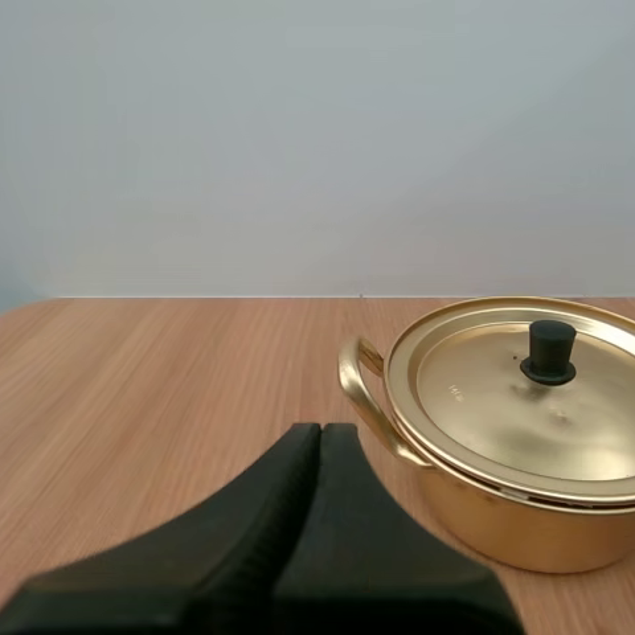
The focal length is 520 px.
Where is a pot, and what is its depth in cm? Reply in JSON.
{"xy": [553, 422], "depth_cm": 23.6}
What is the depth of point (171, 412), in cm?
35.3
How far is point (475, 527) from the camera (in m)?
0.24
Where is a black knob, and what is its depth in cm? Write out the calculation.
Position in the image: (548, 367)
Opposite edges: (547, 384), (549, 320)
Apparent size = sqrt((549 - 547)^2 + (384 - 320)^2) = 64 px
Physical size ≈ 3.2 cm
Depth = focal length * physical size / apparent size = 520 * 3.2 / 64 = 26.0 cm
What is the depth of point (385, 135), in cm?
43.3
